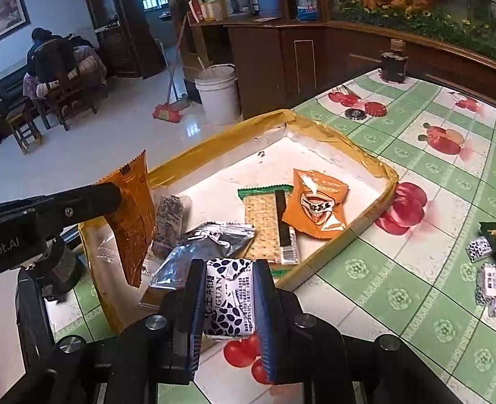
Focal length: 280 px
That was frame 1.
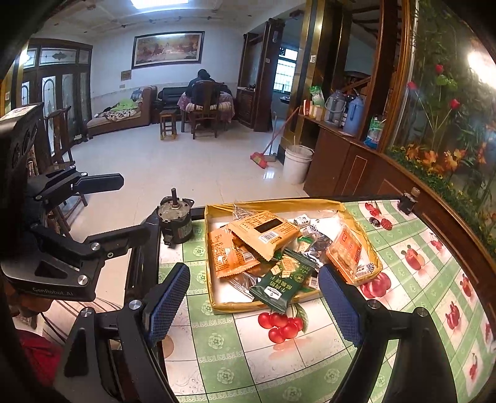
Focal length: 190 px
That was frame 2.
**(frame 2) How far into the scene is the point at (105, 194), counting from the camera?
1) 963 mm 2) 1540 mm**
2)

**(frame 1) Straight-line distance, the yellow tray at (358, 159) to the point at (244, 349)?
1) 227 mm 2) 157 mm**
1)

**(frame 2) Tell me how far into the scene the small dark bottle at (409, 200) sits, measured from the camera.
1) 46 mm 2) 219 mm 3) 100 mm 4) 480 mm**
4)

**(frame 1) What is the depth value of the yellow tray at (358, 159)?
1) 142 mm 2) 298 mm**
2)

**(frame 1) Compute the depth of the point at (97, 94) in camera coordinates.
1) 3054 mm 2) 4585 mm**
1)

